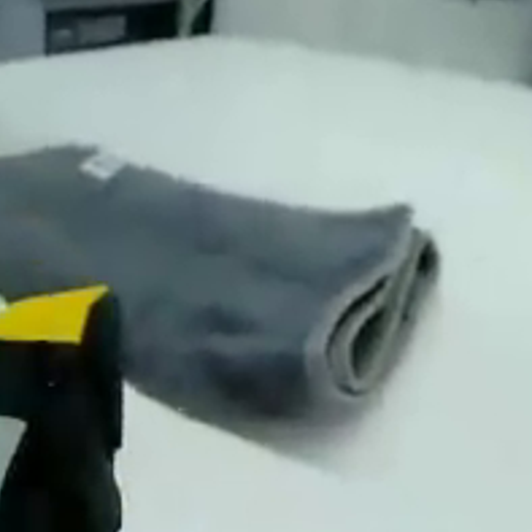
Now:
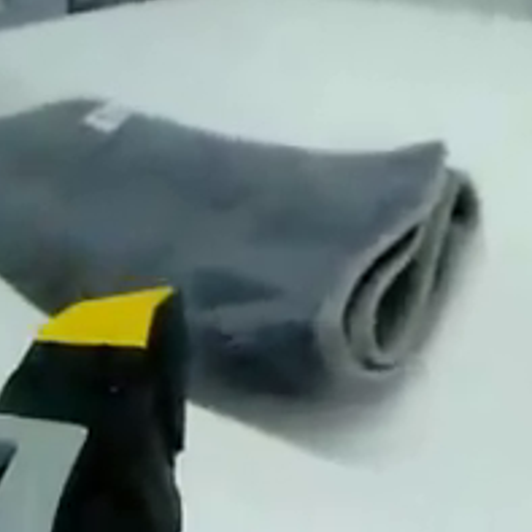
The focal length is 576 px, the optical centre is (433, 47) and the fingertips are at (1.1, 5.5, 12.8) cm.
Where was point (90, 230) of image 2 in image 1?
[96, 268]
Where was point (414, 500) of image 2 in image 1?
[382, 504]
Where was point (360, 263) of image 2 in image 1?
[338, 305]
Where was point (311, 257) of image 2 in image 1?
[295, 299]
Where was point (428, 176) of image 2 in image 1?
[396, 234]
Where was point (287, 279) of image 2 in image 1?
[274, 316]
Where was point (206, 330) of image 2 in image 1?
[203, 355]
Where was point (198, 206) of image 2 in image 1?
[191, 250]
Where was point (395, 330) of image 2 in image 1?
[367, 364]
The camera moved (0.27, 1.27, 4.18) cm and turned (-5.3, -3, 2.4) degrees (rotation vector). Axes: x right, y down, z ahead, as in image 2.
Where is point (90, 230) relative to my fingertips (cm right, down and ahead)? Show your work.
Match in image 1: (96, 268)
Lens distortion: too large to triangulate
Depth by eye ≈ 23.5 cm
Right of the camera ≈ -16.8 cm
Down from the camera ≈ 9.0 cm
From the fingertips = (right, down, depth) − fingertips = (-16.8, 9.0, 23.5) − (1.1, 5.5, 12.8) = (-17.9, 3.5, 10.7) cm
Between the fingers? no
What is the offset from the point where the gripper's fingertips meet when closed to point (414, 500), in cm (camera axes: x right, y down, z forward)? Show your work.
Match in image 1: (382, 504)
Lens distortion: too large to triangulate
Depth by eye ≈ 14.5 cm
Right of the camera ≈ -0.6 cm
Down from the camera ≈ 14.8 cm
From the fingertips = (right, down, depth) − fingertips = (-0.6, 14.8, 14.5) − (1.1, 5.5, 12.8) = (-1.7, 9.3, 1.7) cm
Between the fingers? no
